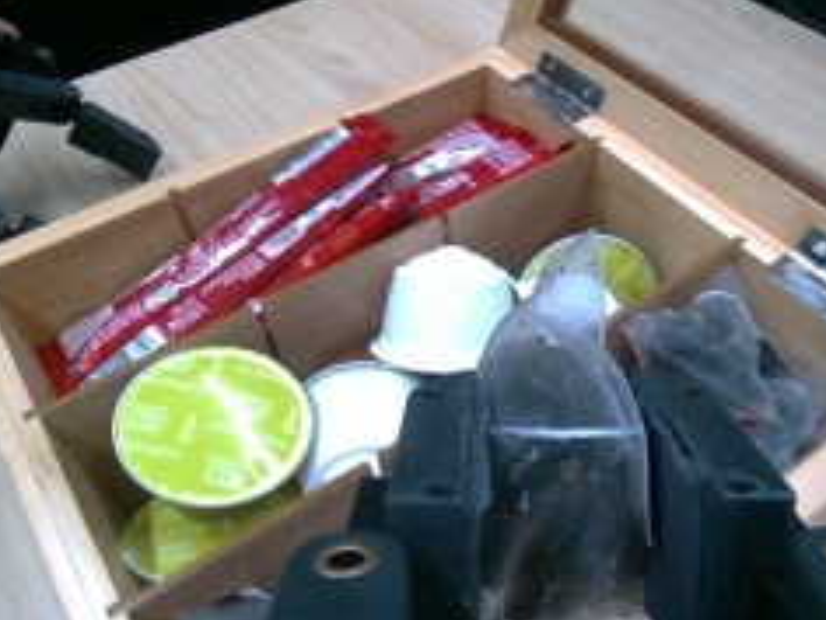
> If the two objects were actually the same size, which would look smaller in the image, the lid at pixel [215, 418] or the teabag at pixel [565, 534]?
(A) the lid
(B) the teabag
A
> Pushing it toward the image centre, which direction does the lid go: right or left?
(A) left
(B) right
B
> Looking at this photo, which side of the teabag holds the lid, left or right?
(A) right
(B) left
B
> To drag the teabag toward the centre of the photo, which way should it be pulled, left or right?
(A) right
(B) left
B
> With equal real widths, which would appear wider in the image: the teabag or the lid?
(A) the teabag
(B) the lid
A
